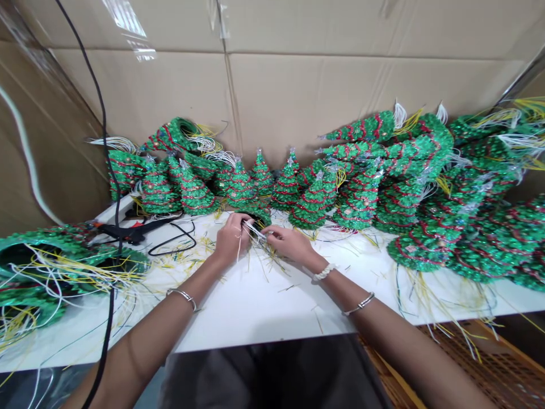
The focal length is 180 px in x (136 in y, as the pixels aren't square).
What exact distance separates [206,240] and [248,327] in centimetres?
24.6

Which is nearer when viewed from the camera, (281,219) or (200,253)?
(200,253)

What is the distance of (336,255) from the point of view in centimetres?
39.5

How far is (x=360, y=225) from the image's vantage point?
0.45 metres

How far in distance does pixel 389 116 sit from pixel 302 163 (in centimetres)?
28.3

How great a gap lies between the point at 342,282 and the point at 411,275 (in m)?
0.18

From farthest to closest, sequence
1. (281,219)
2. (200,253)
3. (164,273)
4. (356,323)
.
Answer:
(281,219), (200,253), (164,273), (356,323)

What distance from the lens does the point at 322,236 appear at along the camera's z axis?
445 millimetres

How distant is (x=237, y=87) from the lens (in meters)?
0.44

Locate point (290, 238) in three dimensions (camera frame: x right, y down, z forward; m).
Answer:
(0.035, 0.088, 0.347)

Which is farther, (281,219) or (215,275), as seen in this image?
(281,219)

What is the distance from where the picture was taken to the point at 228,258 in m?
0.34

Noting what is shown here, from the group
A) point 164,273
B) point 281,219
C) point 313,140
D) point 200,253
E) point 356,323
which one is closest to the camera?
point 356,323

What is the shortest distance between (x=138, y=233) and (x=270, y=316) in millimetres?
381

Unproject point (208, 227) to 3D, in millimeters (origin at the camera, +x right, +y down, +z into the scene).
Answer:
(-171, 82, 474)

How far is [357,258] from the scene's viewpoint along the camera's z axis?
0.39m

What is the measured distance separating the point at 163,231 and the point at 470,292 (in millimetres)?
670

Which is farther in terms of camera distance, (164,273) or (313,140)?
(313,140)

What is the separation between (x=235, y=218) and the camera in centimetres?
37.2

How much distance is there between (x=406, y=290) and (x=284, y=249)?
0.24 metres

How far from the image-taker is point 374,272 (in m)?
0.36

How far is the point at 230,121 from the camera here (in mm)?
497

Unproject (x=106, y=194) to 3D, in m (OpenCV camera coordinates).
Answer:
(-0.458, -0.037, 0.493)
